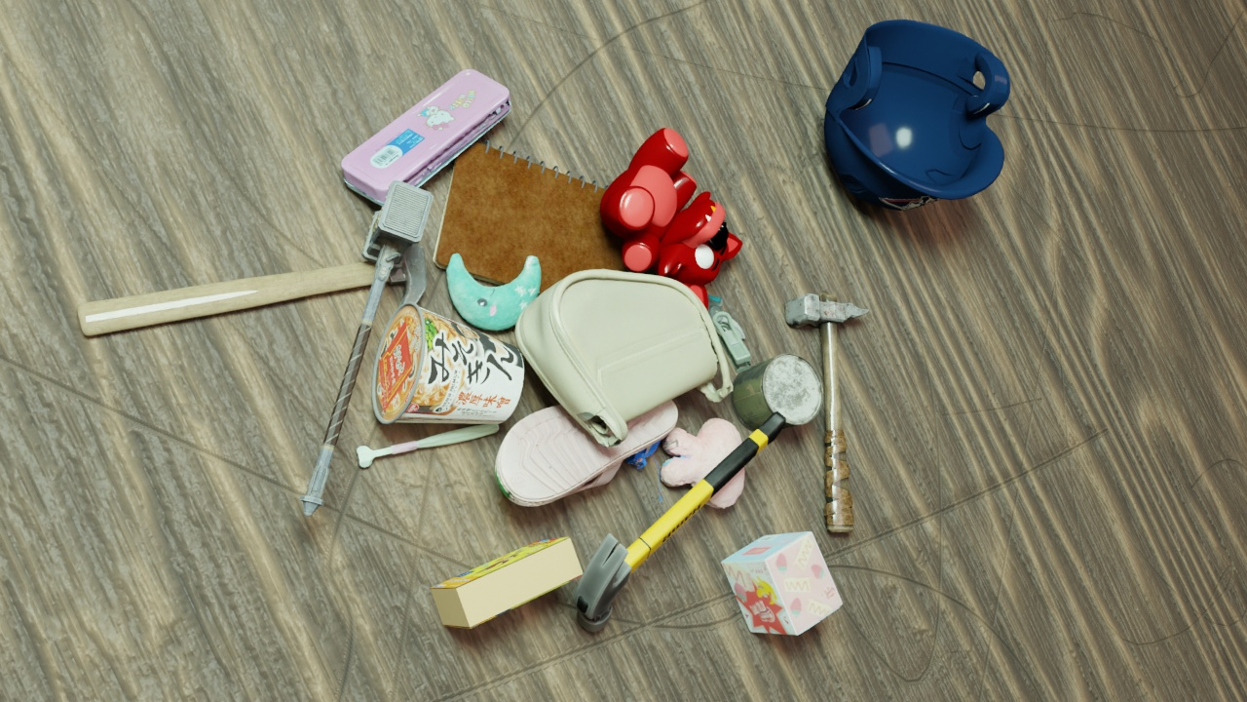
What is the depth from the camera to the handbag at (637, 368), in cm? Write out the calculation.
Edges: (540, 379), (707, 309)
Real size parallel to the image plane ≈ 20.2 cm
Size in pixels = sqrt((707 - 540)^2 + (379 - 309)^2) = 181 px
Focal length ≈ 890 px
Distance = focal length * real size / size in pixels = 890 * 20.2 / 181 = 99.3 cm
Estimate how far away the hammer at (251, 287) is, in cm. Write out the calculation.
Edges: (82, 333), (427, 271)
Real size parallel to the image plane ≈ 35.0 cm
Size in pixels = sqrt((427 - 82)^2 + (333 - 271)^2) = 351 px
Distance = focal length * real size / size in pixels = 890 * 35.0 / 351 = 88.7 cm
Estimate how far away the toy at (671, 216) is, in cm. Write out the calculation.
Edges: (628, 166), (709, 305)
Real size parallel to the image plane ≈ 19.1 cm
Size in pixels = sqrt((709 - 628)^2 + (305 - 166)^2) = 161 px
Distance = focal length * real size / size in pixels = 890 * 19.1 / 161 = 105.6 cm
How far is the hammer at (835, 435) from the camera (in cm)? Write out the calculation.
Edges: (844, 302), (830, 533)
Real size parallel to the image plane ≈ 30.6 cm
Size in pixels = sqrt((844 - 830)^2 + (533 - 302)^2) = 231 px
Distance = focal length * real size / size in pixels = 890 * 30.6 / 231 = 117.9 cm
